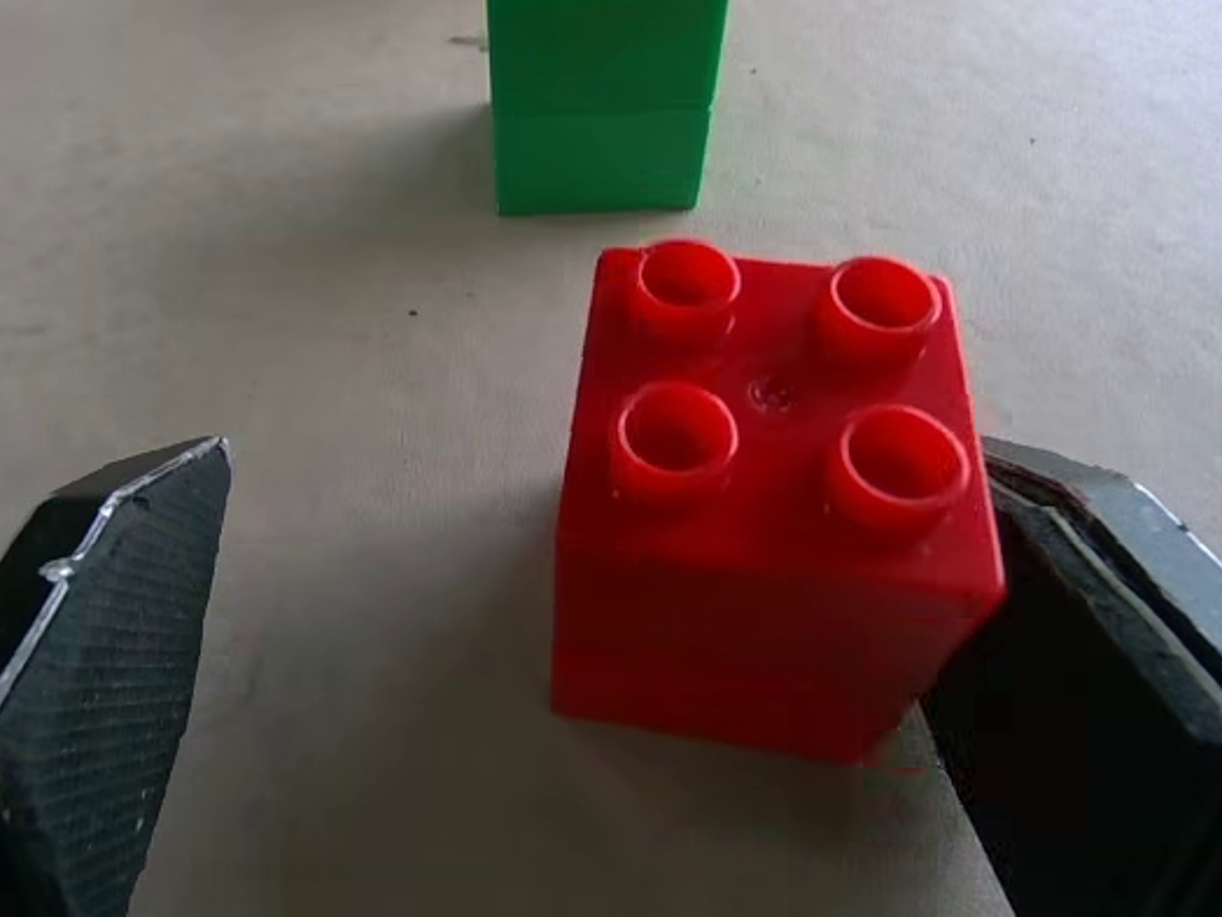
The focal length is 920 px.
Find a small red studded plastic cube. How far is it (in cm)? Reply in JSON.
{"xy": [777, 537], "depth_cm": 7.0}
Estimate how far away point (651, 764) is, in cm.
9.1
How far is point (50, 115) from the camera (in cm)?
16.9
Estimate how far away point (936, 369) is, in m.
0.08
